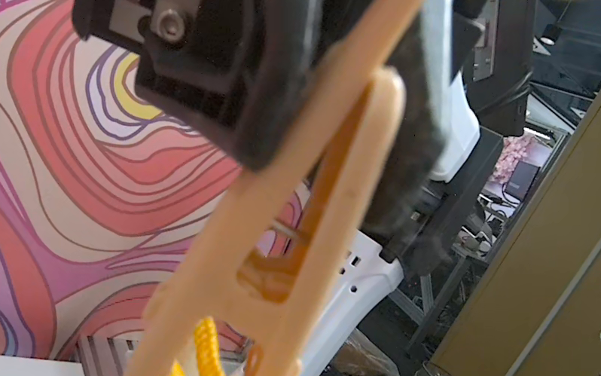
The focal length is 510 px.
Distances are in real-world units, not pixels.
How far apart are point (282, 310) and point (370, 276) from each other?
0.382 meters

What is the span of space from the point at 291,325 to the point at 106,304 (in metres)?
0.664

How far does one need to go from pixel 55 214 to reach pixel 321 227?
0.594 meters

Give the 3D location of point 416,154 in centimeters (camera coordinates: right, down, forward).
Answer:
(1.4, -0.4, 6.6)

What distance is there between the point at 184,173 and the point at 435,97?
1.994ft

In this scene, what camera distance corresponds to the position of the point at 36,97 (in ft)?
1.714

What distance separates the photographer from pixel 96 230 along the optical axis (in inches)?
24.17

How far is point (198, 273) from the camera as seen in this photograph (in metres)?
0.069

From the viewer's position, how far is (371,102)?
0.061 metres

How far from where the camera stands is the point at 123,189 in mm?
613

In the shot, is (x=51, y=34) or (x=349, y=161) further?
(x=51, y=34)

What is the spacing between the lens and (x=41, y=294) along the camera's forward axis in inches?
23.89

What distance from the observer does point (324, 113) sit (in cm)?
6.3

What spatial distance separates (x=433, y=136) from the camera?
66mm

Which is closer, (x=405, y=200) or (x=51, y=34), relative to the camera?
(x=405, y=200)

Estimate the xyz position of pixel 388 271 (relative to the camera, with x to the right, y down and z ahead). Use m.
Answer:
(0.074, 0.070, 0.445)
